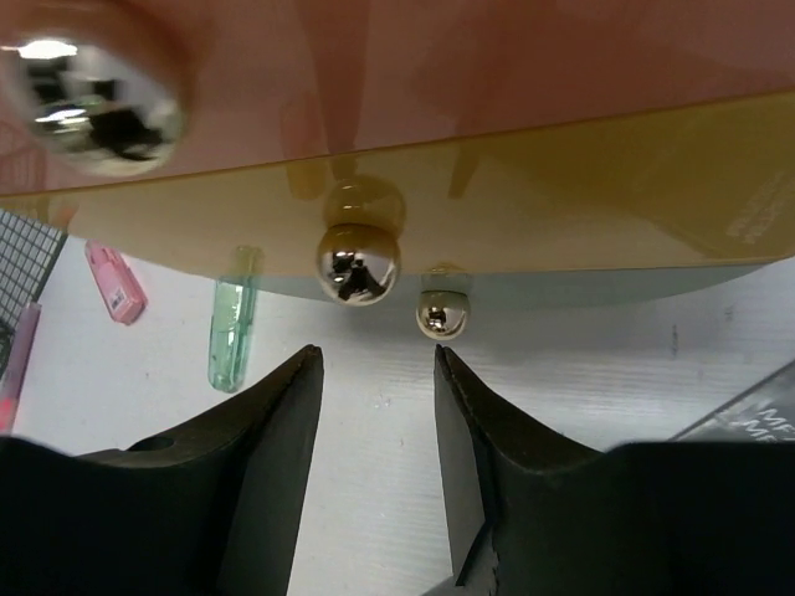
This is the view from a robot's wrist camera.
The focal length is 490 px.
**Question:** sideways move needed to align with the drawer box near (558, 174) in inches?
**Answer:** right 1.4

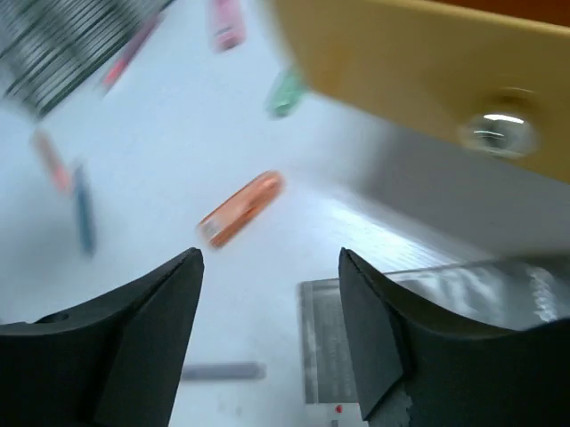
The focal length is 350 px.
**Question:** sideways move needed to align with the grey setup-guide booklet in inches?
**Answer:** right 1.5

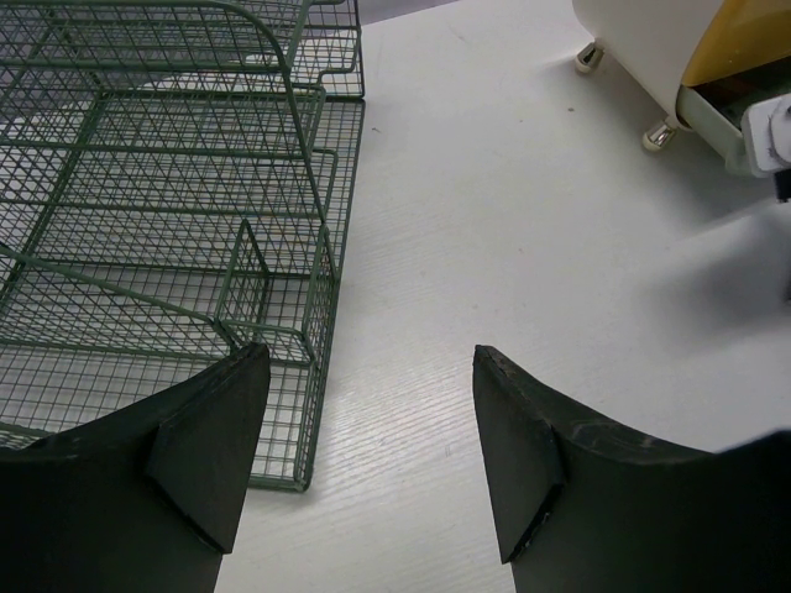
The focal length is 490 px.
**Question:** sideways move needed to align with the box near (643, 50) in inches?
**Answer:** right 8.7

